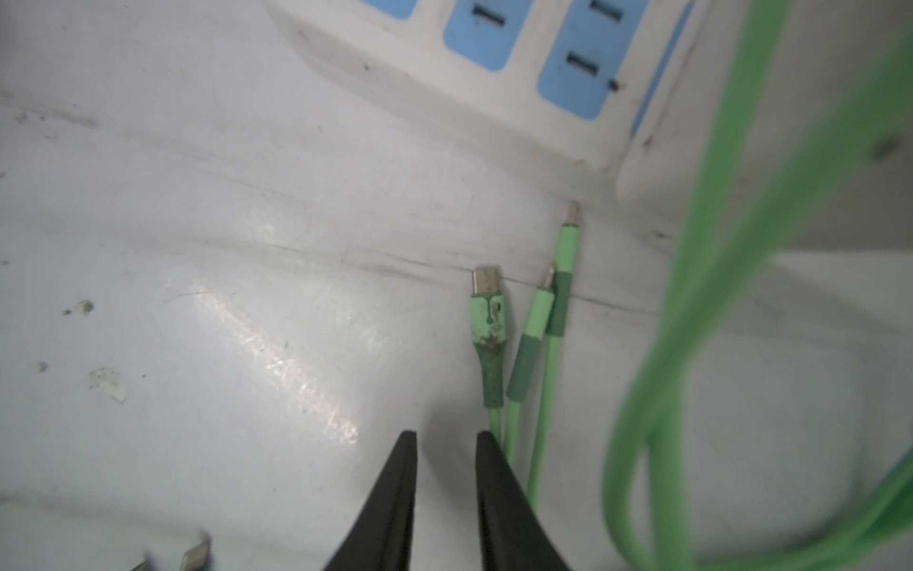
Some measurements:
I'm aiming for the power strip at (493, 74): left or right from here?
right
How far forward must the end effector still travel before its fingertips come level with the power strip at (493, 74)? I need it in m. Number only.
0.021
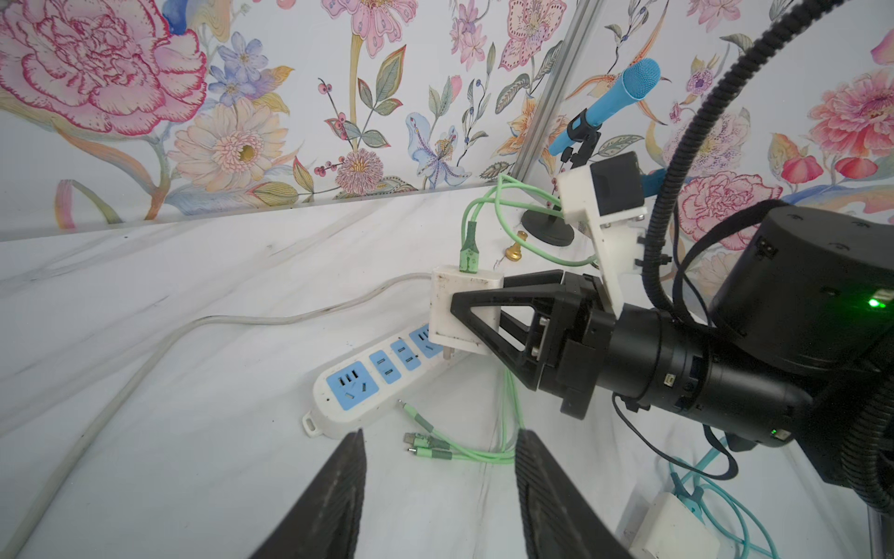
I'm aiming for the power strip at (359, 391): left or right from here?
left
How far forward must the end effector still travel before its fingertips come level with the power strip at (359, 391)? I need it in m. Number only.
0.133
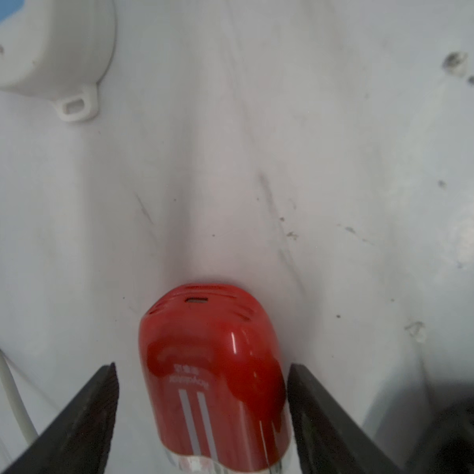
I'm aiming for the power strip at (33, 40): left or right from here?
left
How far forward must the end effector still travel before its fingertips come level with the power strip? I need it in m. Number only.
0.028
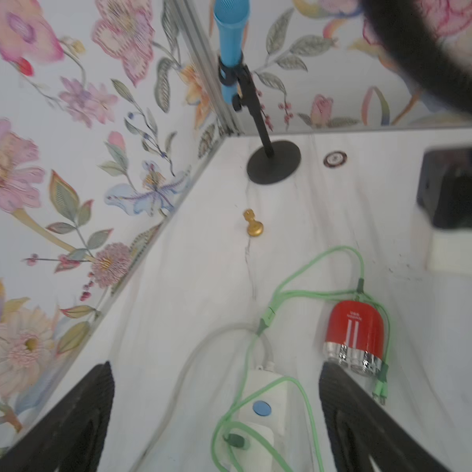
I'm aiming for the red shaver at (357, 336): left or right from here?
right
How far forward must the end effector still travel before its fingertips come level with the red shaver at (357, 336)? I need it in m. Number only.
0.142
